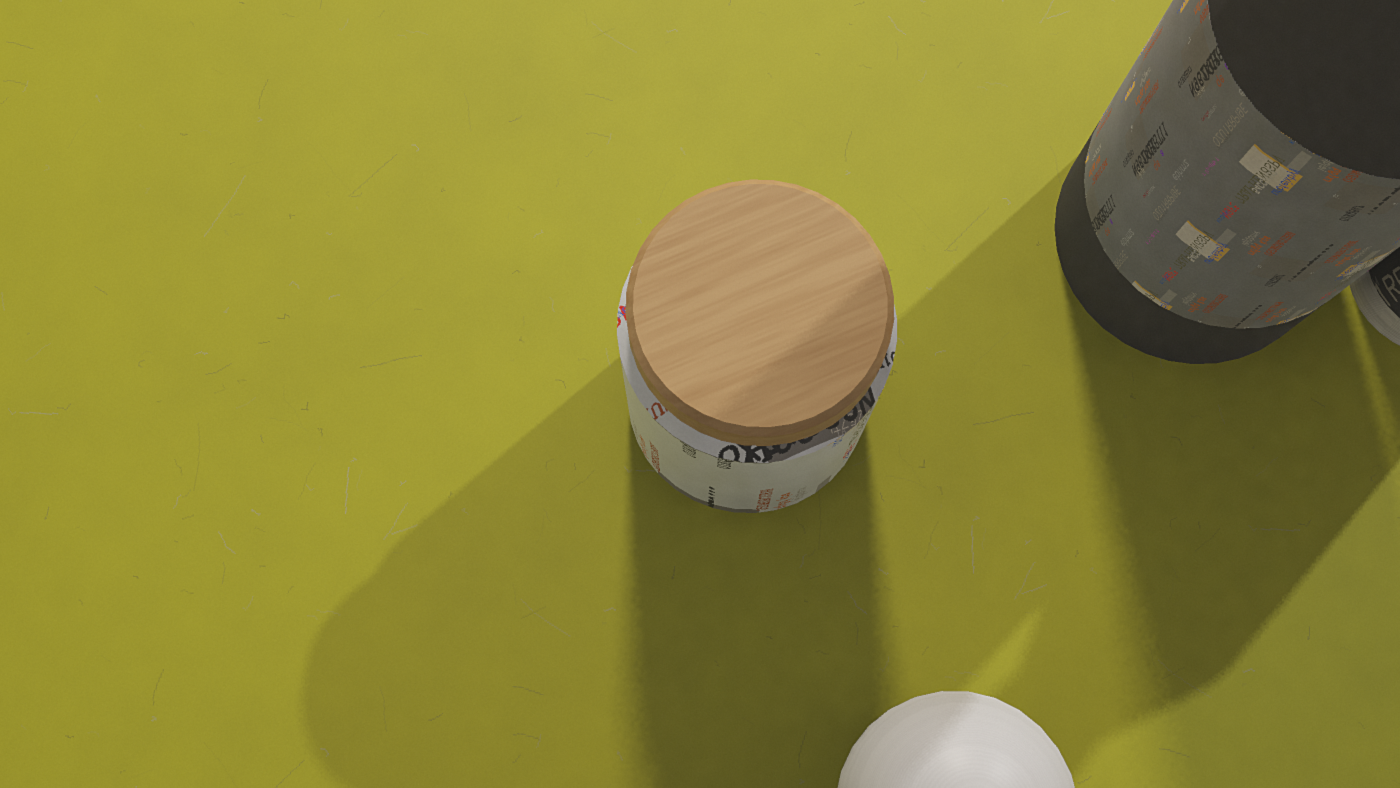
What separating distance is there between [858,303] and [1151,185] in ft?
0.293

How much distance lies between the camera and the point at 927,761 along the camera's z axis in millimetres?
407

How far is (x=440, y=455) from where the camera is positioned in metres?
0.489

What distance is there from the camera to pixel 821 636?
1.562 ft

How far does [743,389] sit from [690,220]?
0.154 ft

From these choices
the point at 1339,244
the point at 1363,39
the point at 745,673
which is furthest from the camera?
the point at 745,673

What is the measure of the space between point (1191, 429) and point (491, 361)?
223mm

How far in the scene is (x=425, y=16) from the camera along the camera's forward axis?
52.6cm

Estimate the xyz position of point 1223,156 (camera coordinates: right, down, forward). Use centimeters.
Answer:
(12.6, -5.7, 37.6)

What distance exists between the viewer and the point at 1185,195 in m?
0.403

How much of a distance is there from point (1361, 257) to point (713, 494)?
18.7 centimetres

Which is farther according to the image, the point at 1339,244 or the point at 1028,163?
the point at 1028,163

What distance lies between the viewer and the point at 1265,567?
48.2cm

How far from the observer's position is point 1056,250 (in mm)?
507

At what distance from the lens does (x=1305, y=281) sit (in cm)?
41.7

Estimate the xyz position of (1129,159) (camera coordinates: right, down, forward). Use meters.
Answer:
(0.117, -0.064, 0.425)

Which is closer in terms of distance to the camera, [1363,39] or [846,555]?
[1363,39]
